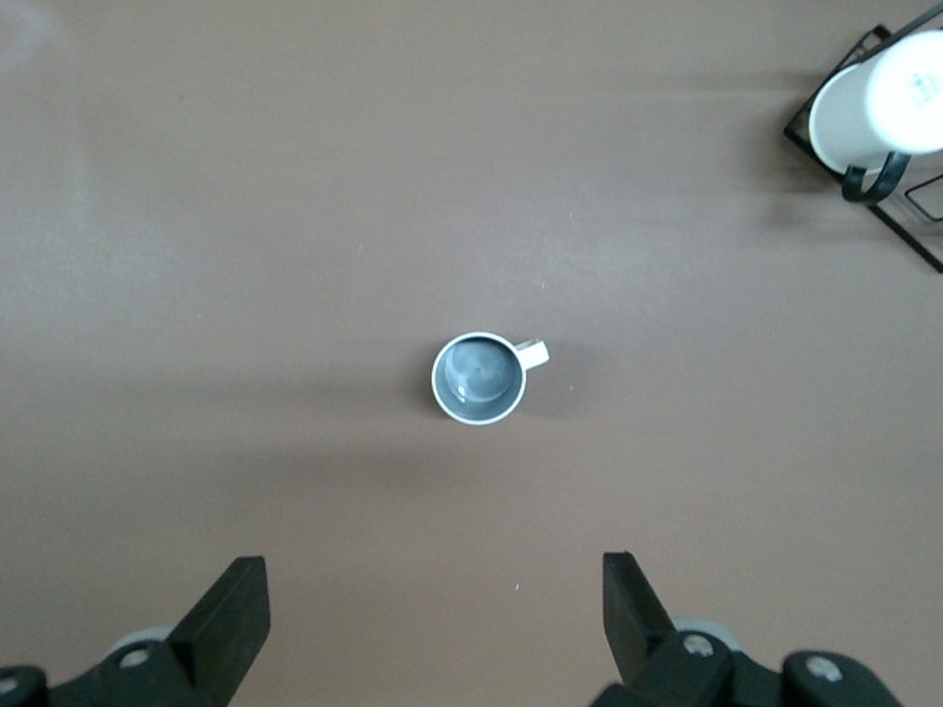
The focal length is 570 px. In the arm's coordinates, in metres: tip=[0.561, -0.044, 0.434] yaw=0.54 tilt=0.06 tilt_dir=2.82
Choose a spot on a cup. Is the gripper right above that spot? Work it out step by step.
Cup: at (479, 368)
Going straight down, the gripper lands at: (477, 386)
Gap right in the image ≈ 0.003 m
Gap up in the image ≈ 0.018 m
Image right, in the arm's axes = (cos(yaw), sin(yaw)) = (cos(0.54), sin(0.54)) = (0.858, 0.514)
Image up, in the arm's axes = (-sin(yaw), cos(yaw)) = (-0.514, 0.858)
Move = gap right * image right + gap up * image up = 0.003 * (0.858, 0.514) + 0.018 * (-0.514, 0.858) = (-0.007, 0.017) m
New position = tip + move = (0.561, -0.044) + (-0.007, 0.017) = (0.554, -0.027) m
Distance to move = sqrt((-0.007)^2 + 0.017^2) = 0.018 m
Lined up (within 0.02 m)? 0.018 < 0.02, so yes
